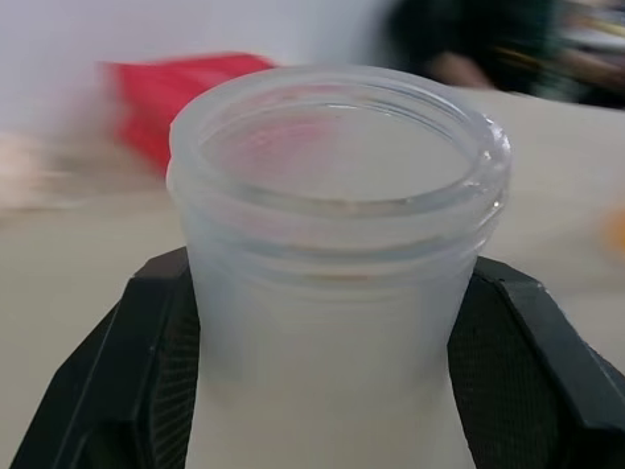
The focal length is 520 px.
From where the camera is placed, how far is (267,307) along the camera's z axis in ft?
0.226

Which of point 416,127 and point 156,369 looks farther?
point 416,127

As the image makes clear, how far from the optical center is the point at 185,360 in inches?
2.82

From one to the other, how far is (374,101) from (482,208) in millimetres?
29

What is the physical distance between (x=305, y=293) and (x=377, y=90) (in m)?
0.041

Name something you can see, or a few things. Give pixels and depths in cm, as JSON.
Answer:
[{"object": "bottle", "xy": [341, 256], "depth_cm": 6.2}]

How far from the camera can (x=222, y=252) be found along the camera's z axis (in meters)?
0.067

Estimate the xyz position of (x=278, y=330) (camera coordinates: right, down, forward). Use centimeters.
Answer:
(-0.5, 1.3, 7.1)

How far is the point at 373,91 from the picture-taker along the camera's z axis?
0.089 meters

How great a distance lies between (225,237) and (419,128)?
1.51 inches

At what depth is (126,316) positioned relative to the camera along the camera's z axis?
0.067 metres

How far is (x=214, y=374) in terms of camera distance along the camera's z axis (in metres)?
0.083

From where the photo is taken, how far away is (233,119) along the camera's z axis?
82mm

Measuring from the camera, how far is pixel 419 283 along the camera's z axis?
6.7cm

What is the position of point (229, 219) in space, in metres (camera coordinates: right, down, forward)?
(-0.010, -0.002, 0.064)
